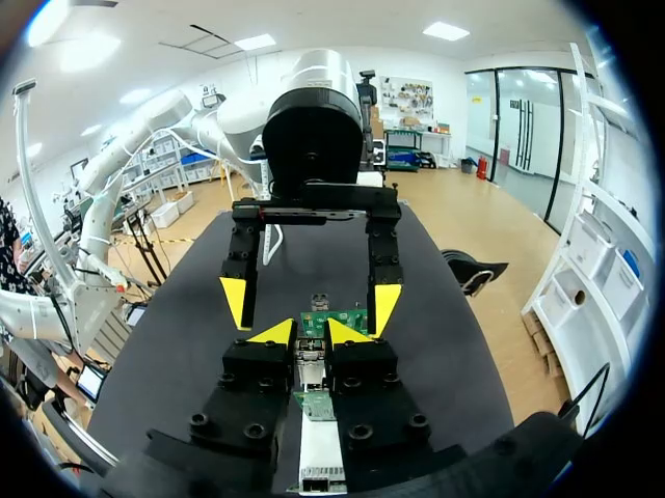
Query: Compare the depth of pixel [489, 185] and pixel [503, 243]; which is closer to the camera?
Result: pixel [503, 243]
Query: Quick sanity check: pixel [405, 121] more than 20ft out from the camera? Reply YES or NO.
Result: NO.
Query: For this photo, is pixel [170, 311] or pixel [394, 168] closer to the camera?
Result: Pixel [170, 311] sits closer.
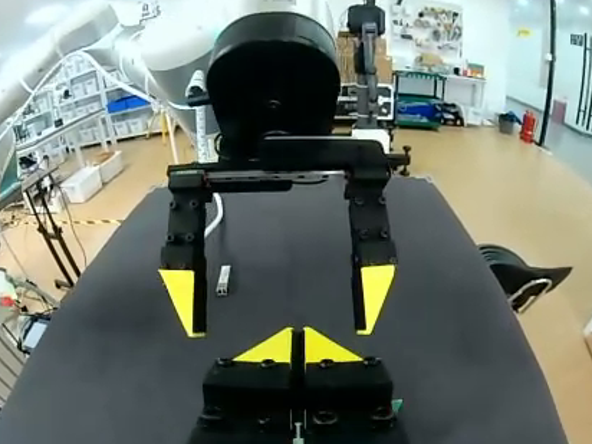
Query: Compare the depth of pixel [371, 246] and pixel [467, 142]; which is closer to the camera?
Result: pixel [371, 246]
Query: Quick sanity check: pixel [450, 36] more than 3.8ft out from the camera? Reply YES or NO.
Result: YES.
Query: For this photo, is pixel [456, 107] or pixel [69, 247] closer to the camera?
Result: Pixel [69, 247] sits closer.
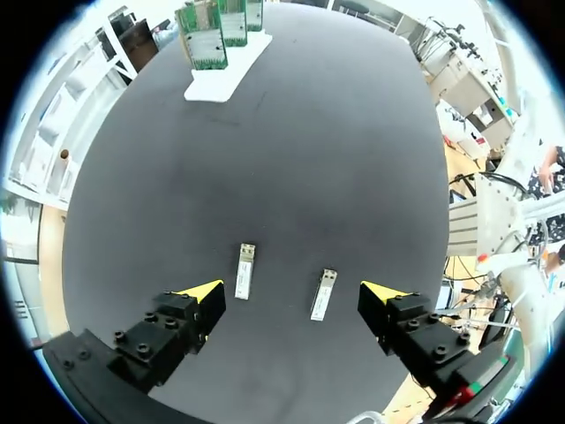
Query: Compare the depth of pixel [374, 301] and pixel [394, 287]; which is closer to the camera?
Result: pixel [374, 301]
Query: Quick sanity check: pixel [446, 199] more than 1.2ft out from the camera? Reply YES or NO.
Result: NO.
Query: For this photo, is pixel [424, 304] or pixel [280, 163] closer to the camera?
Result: Pixel [424, 304] sits closer.
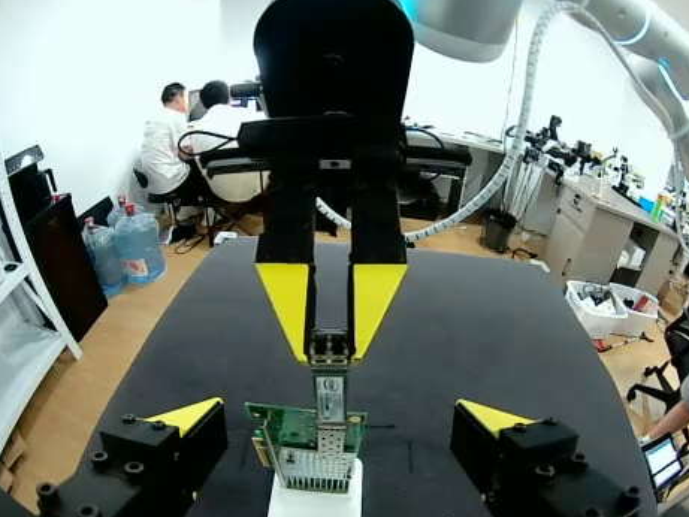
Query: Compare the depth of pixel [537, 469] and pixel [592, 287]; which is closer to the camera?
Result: pixel [537, 469]
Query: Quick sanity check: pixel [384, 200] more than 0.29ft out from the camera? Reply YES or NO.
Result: YES.
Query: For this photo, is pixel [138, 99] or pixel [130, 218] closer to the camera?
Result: Pixel [130, 218] sits closer.
